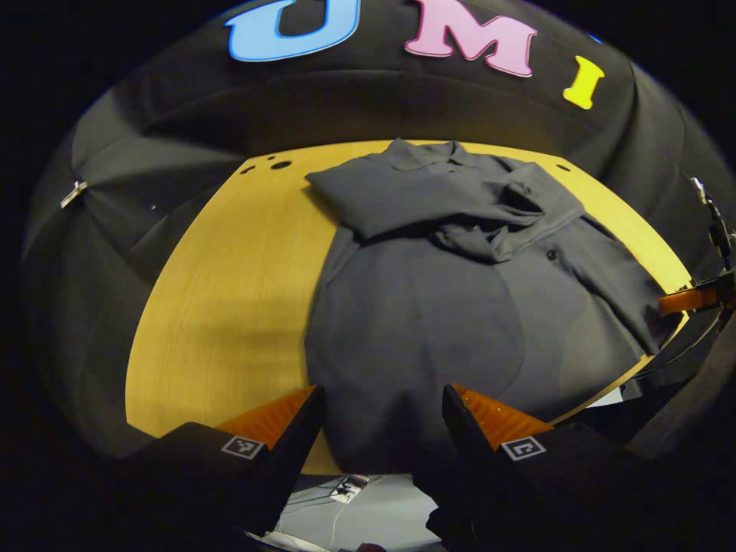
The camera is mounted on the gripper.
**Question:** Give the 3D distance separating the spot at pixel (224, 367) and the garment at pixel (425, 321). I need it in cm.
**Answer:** Looks like 19.8 cm.

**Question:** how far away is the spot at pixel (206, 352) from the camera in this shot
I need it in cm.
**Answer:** I'd say 20.2 cm.

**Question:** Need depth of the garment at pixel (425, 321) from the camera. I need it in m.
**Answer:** 0.209 m from the camera.

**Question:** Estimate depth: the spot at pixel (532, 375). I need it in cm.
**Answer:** Somewhere near 16.0 cm.

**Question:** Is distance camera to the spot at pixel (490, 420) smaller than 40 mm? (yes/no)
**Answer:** No.

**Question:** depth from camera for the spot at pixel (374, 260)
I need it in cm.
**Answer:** Maybe 26.6 cm.

